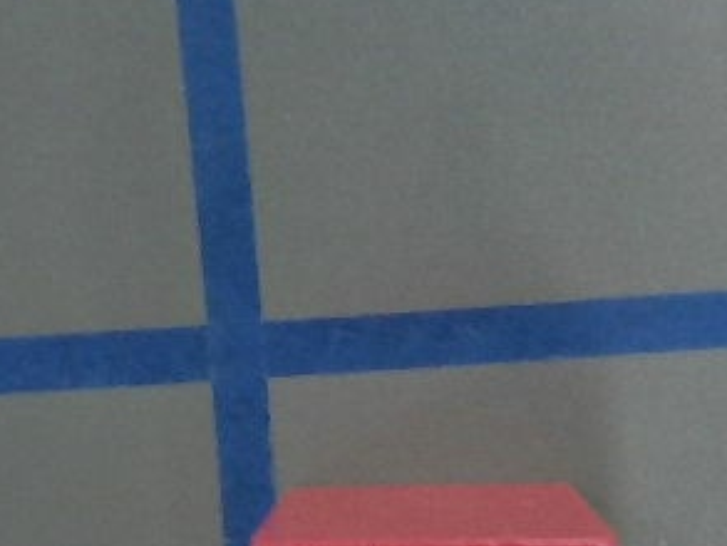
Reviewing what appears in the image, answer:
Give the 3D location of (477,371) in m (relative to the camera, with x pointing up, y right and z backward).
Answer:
(-0.017, 0.020, -0.200)

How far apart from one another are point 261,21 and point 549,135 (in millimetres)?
53

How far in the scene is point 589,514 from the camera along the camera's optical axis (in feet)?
0.557

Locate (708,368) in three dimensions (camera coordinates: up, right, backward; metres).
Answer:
(-0.017, 0.060, -0.199)

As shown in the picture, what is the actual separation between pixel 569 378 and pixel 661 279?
0.077 feet

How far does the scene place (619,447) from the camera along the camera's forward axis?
0.199 meters

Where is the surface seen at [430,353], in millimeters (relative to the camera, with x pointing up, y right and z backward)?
(-14, 12, -201)

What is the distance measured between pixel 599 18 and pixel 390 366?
0.069 m

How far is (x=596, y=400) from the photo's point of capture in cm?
20.0

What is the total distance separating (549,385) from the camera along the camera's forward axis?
200mm

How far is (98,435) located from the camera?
0.667 ft

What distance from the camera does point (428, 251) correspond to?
201mm

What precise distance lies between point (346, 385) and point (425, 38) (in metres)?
0.062

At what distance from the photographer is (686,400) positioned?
0.199 meters

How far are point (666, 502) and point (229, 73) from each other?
0.107 m

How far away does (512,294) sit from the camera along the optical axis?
200 mm

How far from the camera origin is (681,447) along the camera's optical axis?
0.652ft

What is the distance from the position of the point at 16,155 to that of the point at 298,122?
50 mm
